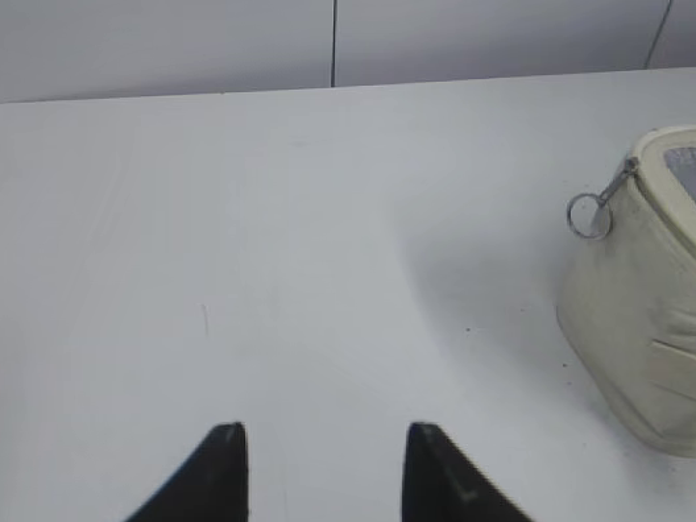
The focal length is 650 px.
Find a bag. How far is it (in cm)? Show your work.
Location: (645, 299)
Opposite edges: (644, 136), (644, 440)
Size in pixels = 440 - 136 = 304 px
True size ≈ 18.2 cm
Distance from the camera = focal length · true size / size in pixels = 650 · 18.2 / 304 = 38.9 cm
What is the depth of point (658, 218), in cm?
34.2
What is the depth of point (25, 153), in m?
0.618
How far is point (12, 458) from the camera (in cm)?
39.3
